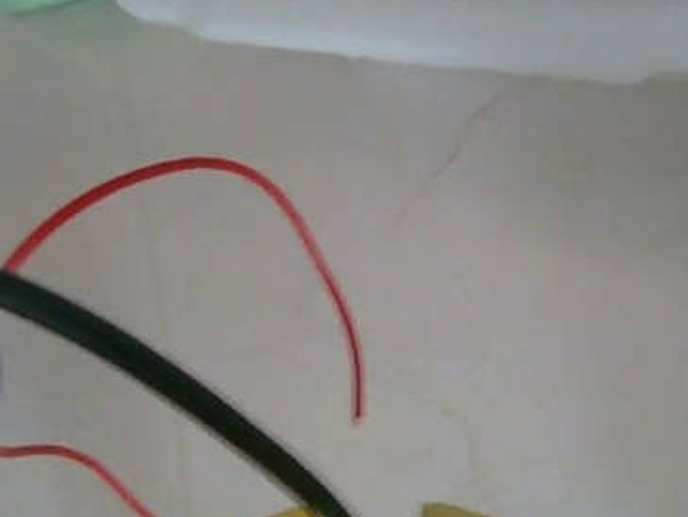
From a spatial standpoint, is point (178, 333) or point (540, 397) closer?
point (540, 397)

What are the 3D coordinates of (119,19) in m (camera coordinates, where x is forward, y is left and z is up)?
(0.440, 0.131, 0.139)

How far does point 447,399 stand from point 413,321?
0.032m

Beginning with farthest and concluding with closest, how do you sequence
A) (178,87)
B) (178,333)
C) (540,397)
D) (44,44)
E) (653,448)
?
(44,44), (178,87), (178,333), (540,397), (653,448)

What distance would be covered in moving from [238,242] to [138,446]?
0.108 metres

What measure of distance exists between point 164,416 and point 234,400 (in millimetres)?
44

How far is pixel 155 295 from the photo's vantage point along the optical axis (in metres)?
0.368

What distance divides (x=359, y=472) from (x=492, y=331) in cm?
7.5

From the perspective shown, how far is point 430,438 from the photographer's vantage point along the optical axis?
0.264 metres

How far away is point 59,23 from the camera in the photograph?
0.479m

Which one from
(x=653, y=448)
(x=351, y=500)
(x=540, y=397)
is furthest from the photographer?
(x=351, y=500)

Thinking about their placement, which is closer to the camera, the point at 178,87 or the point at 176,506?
the point at 176,506

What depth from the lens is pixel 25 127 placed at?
47.6 centimetres

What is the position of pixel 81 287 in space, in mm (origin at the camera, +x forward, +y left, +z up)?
(405, 141, -16)

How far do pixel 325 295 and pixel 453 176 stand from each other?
0.072 metres

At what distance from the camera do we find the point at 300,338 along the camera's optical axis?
1.015 feet

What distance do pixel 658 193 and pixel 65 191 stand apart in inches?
12.99

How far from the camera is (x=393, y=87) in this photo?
1.015 ft

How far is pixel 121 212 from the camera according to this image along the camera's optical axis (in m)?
0.399

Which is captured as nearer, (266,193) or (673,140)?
(673,140)

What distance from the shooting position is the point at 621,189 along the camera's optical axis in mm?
243

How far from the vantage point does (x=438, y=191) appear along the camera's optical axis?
0.936 feet

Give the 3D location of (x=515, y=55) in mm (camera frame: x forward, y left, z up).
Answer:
(160, -37, 44)
